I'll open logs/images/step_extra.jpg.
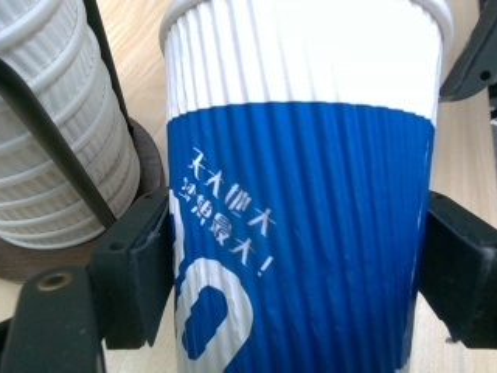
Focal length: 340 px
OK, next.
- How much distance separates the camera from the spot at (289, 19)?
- The distance between the lens and the spot at (289, 19) is 5.5 centimetres.
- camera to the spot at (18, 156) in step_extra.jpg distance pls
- The distance from the camera to the spot at (18, 156) in step_extra.jpg comes out to 10.4 centimetres.
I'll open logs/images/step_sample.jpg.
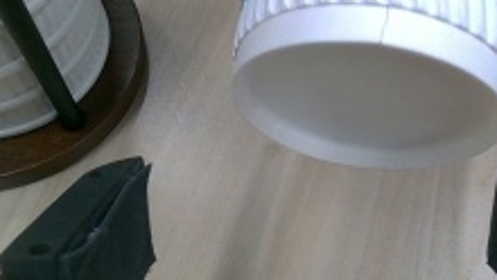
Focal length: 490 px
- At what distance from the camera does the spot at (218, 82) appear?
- Judging by eye, the spot at (218, 82) is 19.5 centimetres from the camera.
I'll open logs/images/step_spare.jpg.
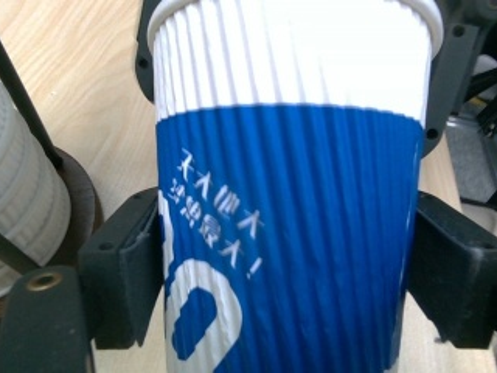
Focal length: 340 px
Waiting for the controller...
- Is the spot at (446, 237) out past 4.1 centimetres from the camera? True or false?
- True
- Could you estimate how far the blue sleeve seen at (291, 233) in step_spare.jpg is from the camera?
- The range from the camera to the blue sleeve seen at (291, 233) in step_spare.jpg is 5.8 centimetres.
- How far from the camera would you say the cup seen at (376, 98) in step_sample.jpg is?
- The depth of the cup seen at (376, 98) in step_sample.jpg is 9.1 centimetres.
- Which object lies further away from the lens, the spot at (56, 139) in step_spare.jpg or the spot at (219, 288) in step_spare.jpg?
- Of the two, the spot at (56, 139) in step_spare.jpg and the spot at (219, 288) in step_spare.jpg, the farther is the spot at (56, 139) in step_spare.jpg.
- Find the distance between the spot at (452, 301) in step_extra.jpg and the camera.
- Looking through the camera, the spot at (452, 301) in step_extra.jpg is about 7.1 centimetres away.
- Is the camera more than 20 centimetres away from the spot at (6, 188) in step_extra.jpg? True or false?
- False
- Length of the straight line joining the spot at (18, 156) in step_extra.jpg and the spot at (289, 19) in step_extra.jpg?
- A string stretched from the spot at (18, 156) in step_extra.jpg to the spot at (289, 19) in step_extra.jpg would measure 9.3 centimetres.
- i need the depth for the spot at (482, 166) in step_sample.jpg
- The spot at (482, 166) in step_sample.jpg appears at a camera distance of 18.8 centimetres.
